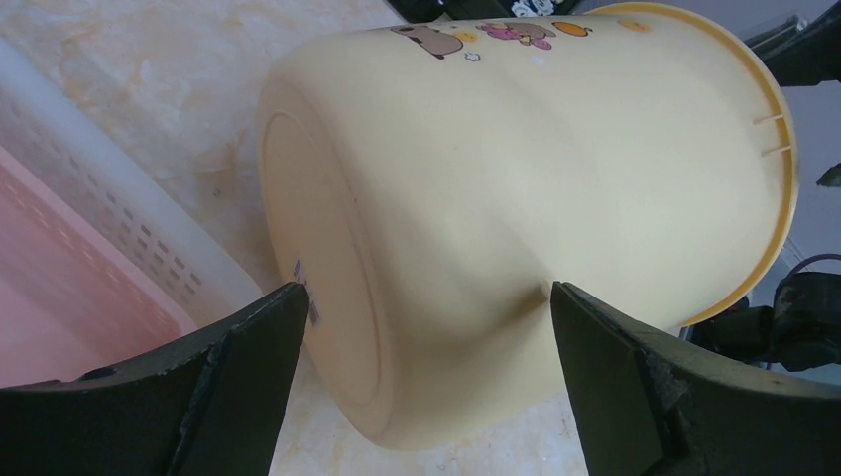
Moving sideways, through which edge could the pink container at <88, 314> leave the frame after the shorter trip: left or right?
Left
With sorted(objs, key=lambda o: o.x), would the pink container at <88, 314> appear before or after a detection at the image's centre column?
Before
